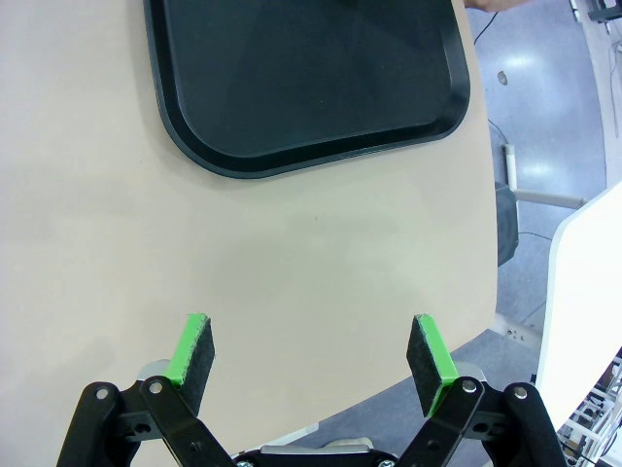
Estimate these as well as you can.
Q: Could you estimate how far the spot at pixel (257, 210) is from the camera?
(a) 24.5cm (b) 17.5cm
A: (a) 24.5cm
Q: Could you estimate how far the spot at pixel (354, 91) is from the camera?
(a) 25.2cm (b) 11.6cm
A: (a) 25.2cm
Q: Could you estimate how far the spot at pixel (409, 111) is from the camera?
(a) 27.5cm (b) 14.9cm (c) 8.1cm
A: (a) 27.5cm
Q: Could you estimate how far the spot at pixel (509, 243) is from the camera?
(a) 157.8cm (b) 104.1cm (c) 239.2cm (d) 362.5cm
A: (b) 104.1cm
Q: Could you estimate how far the spot at pixel (173, 238) is from the camera?
(a) 22.5cm (b) 13.6cm (c) 37.3cm
A: (a) 22.5cm
Q: Could you estimate how far the spot at pixel (327, 222) is from the camera?
(a) 26.9cm (b) 14.6cm
A: (a) 26.9cm
